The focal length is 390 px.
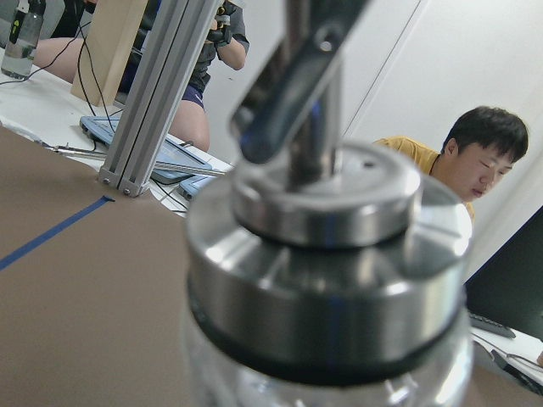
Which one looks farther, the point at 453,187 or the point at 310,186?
the point at 453,187

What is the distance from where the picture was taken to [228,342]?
165 millimetres

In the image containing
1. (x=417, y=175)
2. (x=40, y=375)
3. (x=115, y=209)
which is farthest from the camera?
(x=115, y=209)

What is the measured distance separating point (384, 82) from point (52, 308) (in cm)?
222.2

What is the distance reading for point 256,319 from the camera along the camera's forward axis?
6.04 inches

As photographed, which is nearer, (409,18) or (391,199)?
(391,199)

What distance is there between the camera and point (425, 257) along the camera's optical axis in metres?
0.174

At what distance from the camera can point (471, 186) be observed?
38.90 inches

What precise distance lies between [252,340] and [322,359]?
2.9 centimetres

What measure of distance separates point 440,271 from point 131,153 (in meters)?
0.482

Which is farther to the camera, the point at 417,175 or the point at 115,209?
the point at 115,209

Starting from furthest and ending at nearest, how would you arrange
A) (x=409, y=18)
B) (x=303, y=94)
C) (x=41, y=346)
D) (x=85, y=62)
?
(x=409, y=18)
(x=85, y=62)
(x=41, y=346)
(x=303, y=94)

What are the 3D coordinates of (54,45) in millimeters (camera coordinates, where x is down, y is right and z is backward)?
(-518, -718, -1290)

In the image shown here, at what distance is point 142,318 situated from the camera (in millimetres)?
393

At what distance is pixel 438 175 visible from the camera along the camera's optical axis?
1.098m

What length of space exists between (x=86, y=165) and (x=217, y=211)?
502 millimetres

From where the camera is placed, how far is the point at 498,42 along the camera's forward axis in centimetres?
210.4

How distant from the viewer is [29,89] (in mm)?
1046

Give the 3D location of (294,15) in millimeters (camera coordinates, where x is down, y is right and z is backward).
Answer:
(-64, 8, -134)

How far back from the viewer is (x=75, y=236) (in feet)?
1.495

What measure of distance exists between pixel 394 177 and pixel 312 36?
0.267 ft

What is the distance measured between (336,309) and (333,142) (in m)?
0.068

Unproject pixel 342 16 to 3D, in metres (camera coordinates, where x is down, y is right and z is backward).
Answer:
(-0.062, 0.023, -0.131)
